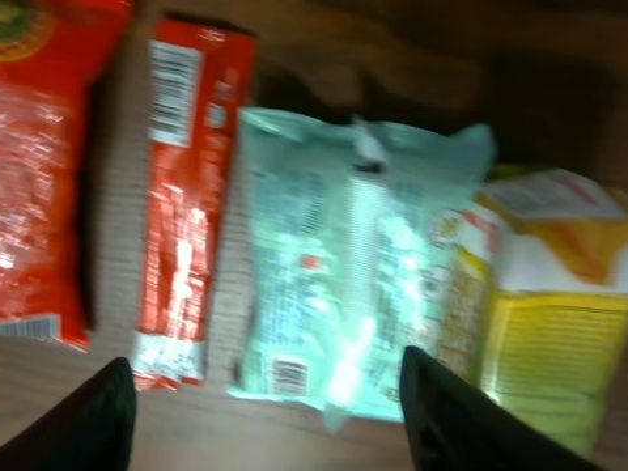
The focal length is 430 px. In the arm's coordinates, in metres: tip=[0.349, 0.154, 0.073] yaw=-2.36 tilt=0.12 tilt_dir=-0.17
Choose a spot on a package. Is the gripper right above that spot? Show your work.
Package: at (561, 241)
Spot straight below the gripper: (268, 278)
Error right in the image ≈ 0.077 m
Error up in the image ≈ 0.026 m
Image right, in the arm's axes = (cos(yaw), sin(yaw)) = (cos(-2.36), sin(-2.36)) = (-0.710, -0.704)
Image up, in the arm's axes = (-sin(yaw), cos(yaw)) = (0.704, -0.710)
Move = error right × image right + error up × image up = 0.077 × (-0.710, -0.704) + 0.026 × (0.704, -0.710) = (-0.036, -0.073) m
Goal = tip + move = (0.349, 0.154) + (-0.036, -0.073) = (0.313, 0.081) m
Length of the move = √((-0.036)² + (-0.073)²) = 0.081 m
Lined up (within 0.02 m)? 0.081 ≥ 0.02, so no
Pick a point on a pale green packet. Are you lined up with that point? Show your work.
Pale green packet: at (317, 322)
Spot straight below the gripper: (268, 278)
Error right in the image ≈ 0.018 m
Error up in the image ≈ -0.016 m
Image right, in the arm's axes = (cos(yaw), sin(yaw)) = (cos(-2.36), sin(-2.36)) = (-0.710, -0.704)
Image up, in the arm's axes = (-sin(yaw), cos(yaw)) = (0.704, -0.710)
Move = error right × image right + error up × image up = 0.018 × (-0.710, -0.704) + (-0.016) × (0.704, -0.710) = (-0.024, -0.001) m
Goal = tip + move = (0.349, 0.154) + (-0.024, -0.001) = (0.325, 0.153) m
Length of the move = √((-0.024)² + (-0.001)²) = 0.024 m
Lined up (within 0.02 m)? 0.024 ≥ 0.02, so no
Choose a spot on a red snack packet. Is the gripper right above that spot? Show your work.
Red snack packet: at (200, 54)
Spot straight below the gripper: (268, 278)
Error right in the image ≈ -0.025 m
Error up in the image ≈ 0.074 m
Image right, in the arm's axes = (cos(yaw), sin(yaw)) = (cos(-2.36), sin(-2.36)) = (-0.710, -0.704)
Image up, in the arm's axes = (-sin(yaw), cos(yaw)) = (0.704, -0.710)
Move = error right × image right + error up × image up = -0.025 × (-0.710, -0.704) + 0.074 × (0.704, -0.710) = (0.070, -0.035) m
Goal = tip + move = (0.349, 0.154) + (0.070, -0.035) = (0.419, 0.119) m
Length of the move = √(0.070² + (-0.035)²) = 0.078 m
Lined up (within 0.02 m)? 0.078 ≥ 0.02, so no
